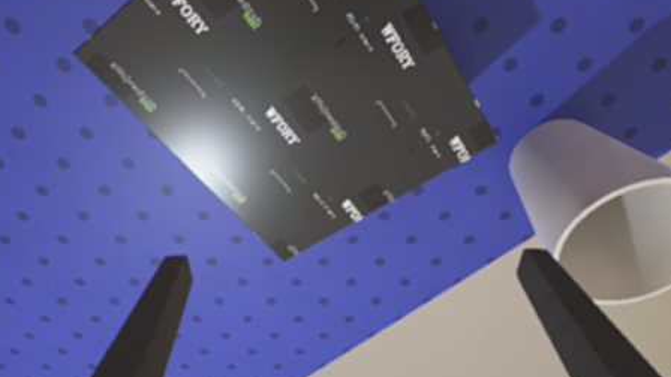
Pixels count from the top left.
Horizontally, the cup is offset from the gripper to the right.
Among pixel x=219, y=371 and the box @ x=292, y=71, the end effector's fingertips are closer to the box.
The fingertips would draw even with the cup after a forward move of 0.130 m.
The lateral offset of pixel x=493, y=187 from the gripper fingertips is 0.126 m to the right.
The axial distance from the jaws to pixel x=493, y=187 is 0.189 m.
